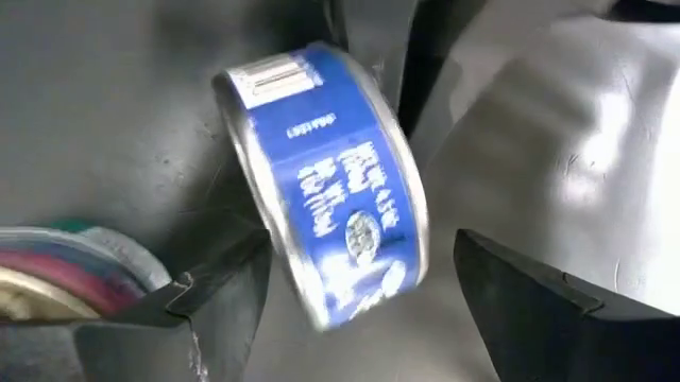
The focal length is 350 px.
[request] Say how the jaws should travel, in their own frame, to arrive at the blue-labelled tin located at (320, 139).
[reply] left 0.6 in, up 1.6 in and back 0.9 in
